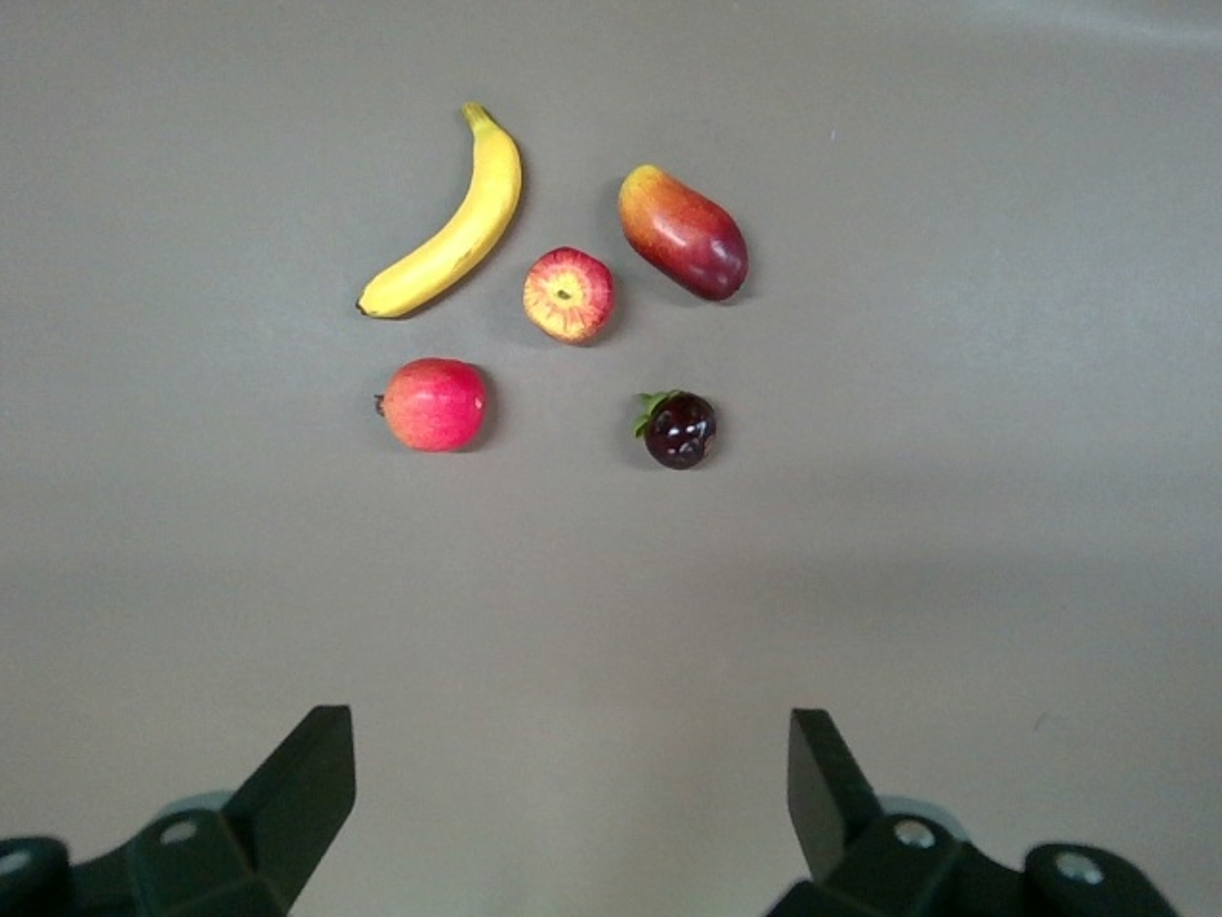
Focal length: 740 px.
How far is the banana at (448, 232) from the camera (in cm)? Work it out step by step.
Physical size ≈ 16.5 cm
Endpoints: (405, 314), (504, 131)
Apparent size = √((504 - 405)² + (314 - 131)²) = 208 px
Distance = focal length × physical size / apparent size = 740 × 16.5 / 208 = 58.7 cm
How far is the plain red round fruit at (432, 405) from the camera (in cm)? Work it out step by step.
Physical size ≈ 8.2 cm
Endpoints: (379, 405), (485, 405)
Apparent size = 485 - 379 = 106 px
Distance = focal length × physical size / apparent size = 740 × 8.2 / 106 = 57.2 cm
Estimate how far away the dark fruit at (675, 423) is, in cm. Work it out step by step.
Physical size ≈ 6.2 cm
Endpoints: (675, 390), (675, 469)
Apparent size = 469 - 390 = 79 px
Distance = focal length × physical size / apparent size = 740 × 6.2 / 79 = 58.1 cm
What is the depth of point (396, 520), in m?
0.646
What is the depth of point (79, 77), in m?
0.615
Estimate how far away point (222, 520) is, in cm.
65.3
